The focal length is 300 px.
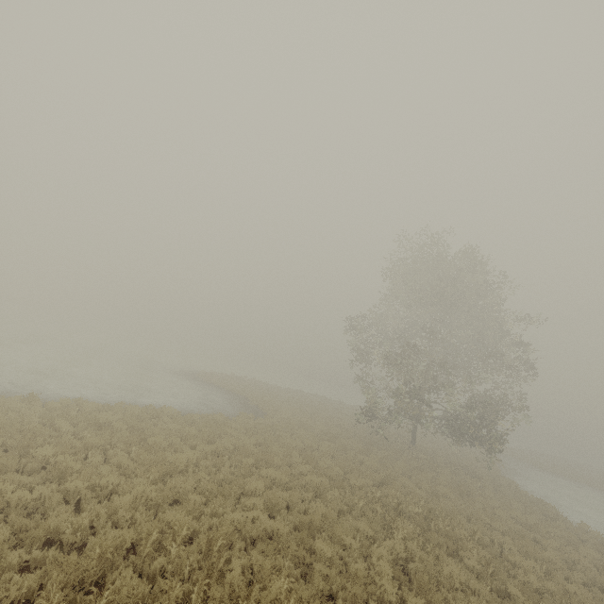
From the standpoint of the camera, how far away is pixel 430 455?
23344 mm

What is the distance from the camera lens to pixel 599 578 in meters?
10.9

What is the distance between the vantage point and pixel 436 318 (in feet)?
77.0

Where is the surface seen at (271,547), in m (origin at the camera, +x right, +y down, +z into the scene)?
(-0.77, 6.14, 7.54)

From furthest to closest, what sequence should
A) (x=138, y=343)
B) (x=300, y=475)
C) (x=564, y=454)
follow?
1. (x=564, y=454)
2. (x=138, y=343)
3. (x=300, y=475)

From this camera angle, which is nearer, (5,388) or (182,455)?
(182,455)

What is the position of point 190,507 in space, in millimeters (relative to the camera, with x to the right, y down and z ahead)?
(-3133, 5751, 8461)

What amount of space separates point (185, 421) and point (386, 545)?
11290 mm

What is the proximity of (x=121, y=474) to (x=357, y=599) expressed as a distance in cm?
784

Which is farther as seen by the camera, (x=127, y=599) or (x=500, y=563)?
(x=500, y=563)

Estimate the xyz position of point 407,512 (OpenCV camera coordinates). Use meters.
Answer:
(4.30, 8.61, 12.33)

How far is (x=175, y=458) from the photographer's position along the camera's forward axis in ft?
35.9

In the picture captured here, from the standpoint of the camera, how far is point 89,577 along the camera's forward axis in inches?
224

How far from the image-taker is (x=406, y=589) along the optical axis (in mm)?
7797

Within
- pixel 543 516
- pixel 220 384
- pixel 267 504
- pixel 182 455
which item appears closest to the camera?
pixel 267 504

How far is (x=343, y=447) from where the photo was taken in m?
18.9

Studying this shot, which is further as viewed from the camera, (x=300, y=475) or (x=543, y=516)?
(x=543, y=516)

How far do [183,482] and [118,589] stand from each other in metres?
3.81

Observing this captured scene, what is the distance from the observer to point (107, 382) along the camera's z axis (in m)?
21.0

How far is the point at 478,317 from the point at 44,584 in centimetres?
2712

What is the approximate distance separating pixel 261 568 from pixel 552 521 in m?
18.2
